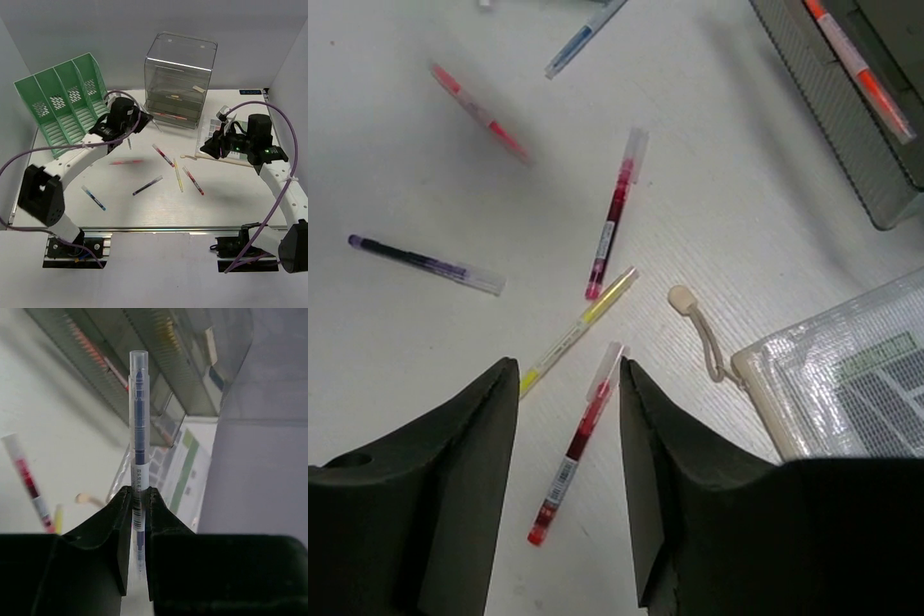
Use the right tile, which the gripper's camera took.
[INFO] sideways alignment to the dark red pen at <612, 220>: right by 0.022 metres
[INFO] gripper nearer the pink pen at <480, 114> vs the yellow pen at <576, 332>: the yellow pen
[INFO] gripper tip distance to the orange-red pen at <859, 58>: 0.292 metres
